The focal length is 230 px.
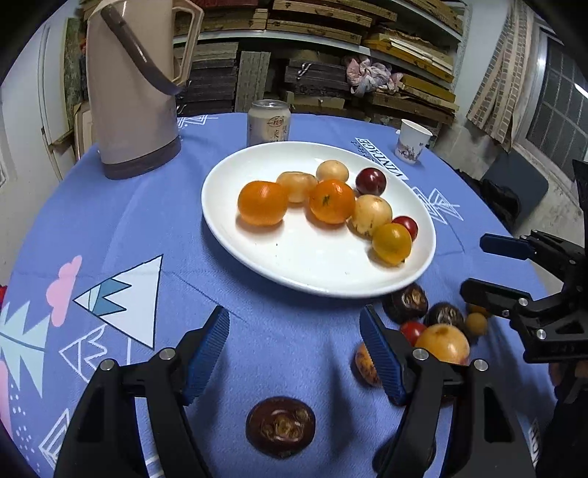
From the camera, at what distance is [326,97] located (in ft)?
3.601

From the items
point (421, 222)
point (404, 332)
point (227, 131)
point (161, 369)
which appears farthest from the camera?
point (227, 131)

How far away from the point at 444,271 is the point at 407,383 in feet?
0.712

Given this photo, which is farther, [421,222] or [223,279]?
[421,222]

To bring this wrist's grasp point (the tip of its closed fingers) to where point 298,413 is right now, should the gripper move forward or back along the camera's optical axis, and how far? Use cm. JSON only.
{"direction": "back", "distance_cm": 2.3}

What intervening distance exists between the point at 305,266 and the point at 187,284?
103 millimetres

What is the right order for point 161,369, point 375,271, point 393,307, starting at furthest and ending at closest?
1. point 375,271
2. point 393,307
3. point 161,369

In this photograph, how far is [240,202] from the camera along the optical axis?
193 mm

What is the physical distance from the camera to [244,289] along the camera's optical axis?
0.597ft

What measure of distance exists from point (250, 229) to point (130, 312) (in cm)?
13.6

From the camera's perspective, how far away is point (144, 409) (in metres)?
0.102

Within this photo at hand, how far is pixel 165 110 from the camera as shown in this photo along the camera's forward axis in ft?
0.843

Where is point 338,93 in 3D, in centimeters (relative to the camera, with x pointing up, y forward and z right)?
(92.7, 109.1, 25.8)

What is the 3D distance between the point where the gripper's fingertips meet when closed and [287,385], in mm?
59

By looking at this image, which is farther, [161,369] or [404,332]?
[404,332]

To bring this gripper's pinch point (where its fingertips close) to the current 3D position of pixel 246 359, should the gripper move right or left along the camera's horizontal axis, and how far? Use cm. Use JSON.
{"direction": "left", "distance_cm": 3.4}

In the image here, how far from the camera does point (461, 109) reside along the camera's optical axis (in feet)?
3.489

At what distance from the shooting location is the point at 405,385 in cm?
6.1

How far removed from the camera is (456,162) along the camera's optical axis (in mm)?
1285

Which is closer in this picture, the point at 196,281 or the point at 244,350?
the point at 244,350

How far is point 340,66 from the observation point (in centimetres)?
96.1

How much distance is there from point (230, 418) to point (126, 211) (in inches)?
10.17

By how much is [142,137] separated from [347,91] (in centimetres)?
125.8

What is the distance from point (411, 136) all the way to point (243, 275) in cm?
42.7

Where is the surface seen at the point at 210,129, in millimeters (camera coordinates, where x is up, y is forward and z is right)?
(246, 392, -171)

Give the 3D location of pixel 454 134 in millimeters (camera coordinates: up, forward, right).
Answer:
(871, 1224, 1203)

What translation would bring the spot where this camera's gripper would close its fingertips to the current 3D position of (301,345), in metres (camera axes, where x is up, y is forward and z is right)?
(-0.036, 0.027, 0.005)
